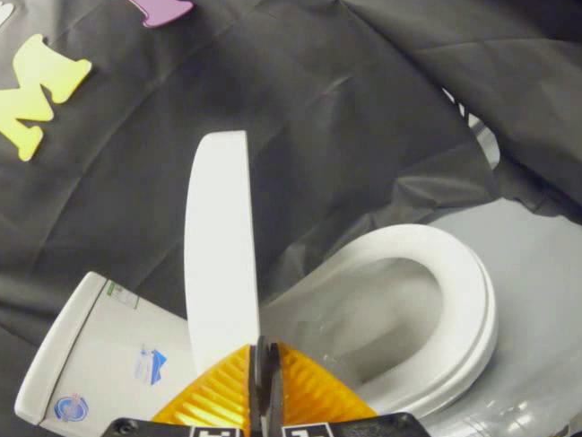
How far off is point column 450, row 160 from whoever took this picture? approximately 87.0 cm
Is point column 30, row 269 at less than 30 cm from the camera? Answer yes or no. no
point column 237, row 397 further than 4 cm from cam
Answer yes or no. yes
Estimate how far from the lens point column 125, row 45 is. approximately 58.5 cm
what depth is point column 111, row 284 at approximately 47.6 cm
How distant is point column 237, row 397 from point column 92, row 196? approximately 92.9 cm
